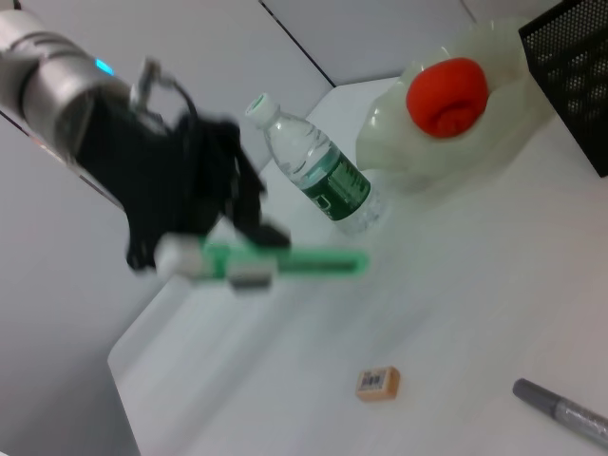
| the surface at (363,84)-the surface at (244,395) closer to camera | The surface at (244,395) |
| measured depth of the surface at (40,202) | 86.8 cm |
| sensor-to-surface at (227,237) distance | 91.2 cm |
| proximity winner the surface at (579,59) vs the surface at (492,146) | The surface at (579,59) |
